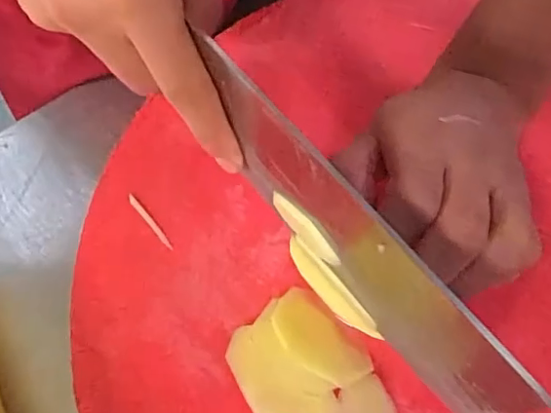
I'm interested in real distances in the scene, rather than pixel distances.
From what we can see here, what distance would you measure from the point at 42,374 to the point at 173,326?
3.98 inches

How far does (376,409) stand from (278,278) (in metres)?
0.084

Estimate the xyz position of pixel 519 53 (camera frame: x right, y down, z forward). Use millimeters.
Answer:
(127, -80, 289)

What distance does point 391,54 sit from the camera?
1.298 ft

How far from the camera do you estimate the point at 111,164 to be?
1.118 feet

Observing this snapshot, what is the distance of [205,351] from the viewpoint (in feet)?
0.932

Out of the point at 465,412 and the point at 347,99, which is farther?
the point at 347,99

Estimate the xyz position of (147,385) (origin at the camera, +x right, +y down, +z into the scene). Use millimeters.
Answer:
(-63, 89, 275)

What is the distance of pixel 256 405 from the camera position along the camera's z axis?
0.264m

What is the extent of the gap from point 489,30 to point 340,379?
0.650 ft

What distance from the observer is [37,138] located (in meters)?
0.396

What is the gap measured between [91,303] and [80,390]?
0.146ft

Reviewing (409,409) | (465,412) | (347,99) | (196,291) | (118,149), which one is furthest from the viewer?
(347,99)

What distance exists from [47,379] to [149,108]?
178 millimetres

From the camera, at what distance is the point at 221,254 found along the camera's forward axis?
31.1 cm

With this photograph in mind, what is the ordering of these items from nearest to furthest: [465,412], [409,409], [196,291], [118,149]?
[465,412]
[409,409]
[196,291]
[118,149]

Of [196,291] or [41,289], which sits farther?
[41,289]

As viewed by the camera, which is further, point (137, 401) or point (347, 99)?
point (347, 99)

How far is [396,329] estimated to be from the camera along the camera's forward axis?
0.240 meters

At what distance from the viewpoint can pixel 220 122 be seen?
9.68 inches

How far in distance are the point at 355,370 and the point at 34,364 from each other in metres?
0.193

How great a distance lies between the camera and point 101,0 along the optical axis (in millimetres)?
202

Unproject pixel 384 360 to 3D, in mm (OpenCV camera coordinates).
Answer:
(55, 78, 280)
